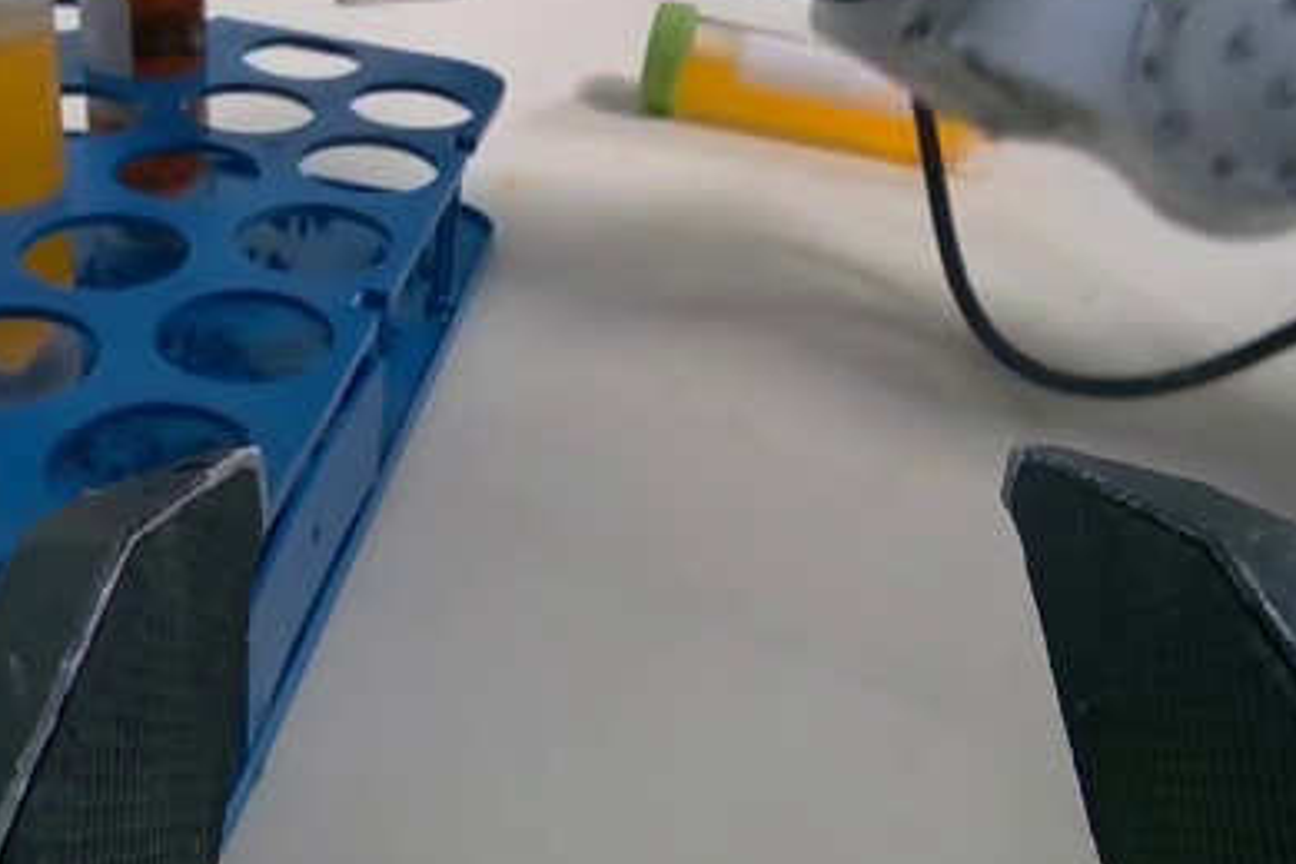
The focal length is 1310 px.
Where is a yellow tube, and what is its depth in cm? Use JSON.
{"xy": [719, 74], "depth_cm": 42.0}
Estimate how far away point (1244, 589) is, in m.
0.071
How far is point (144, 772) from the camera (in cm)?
7.4
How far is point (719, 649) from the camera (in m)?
0.220
